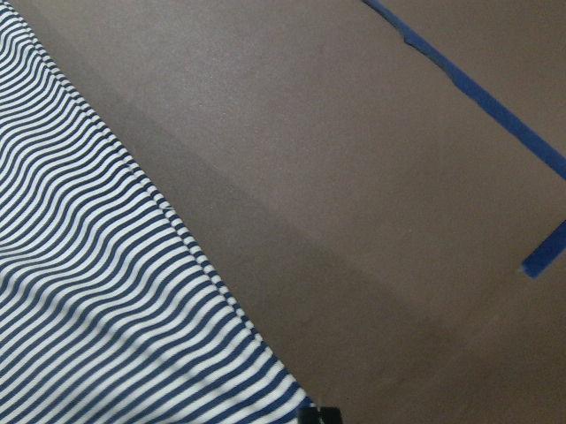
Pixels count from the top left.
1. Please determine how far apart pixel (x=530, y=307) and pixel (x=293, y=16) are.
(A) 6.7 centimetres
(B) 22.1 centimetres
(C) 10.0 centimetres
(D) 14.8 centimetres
(B) 22.1 centimetres
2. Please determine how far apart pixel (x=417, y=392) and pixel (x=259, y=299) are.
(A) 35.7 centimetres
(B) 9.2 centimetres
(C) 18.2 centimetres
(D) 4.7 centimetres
(B) 9.2 centimetres
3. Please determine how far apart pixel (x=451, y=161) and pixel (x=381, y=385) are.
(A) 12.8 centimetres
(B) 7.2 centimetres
(A) 12.8 centimetres
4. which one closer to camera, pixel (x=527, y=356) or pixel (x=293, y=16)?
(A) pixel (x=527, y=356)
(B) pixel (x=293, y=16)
(A) pixel (x=527, y=356)
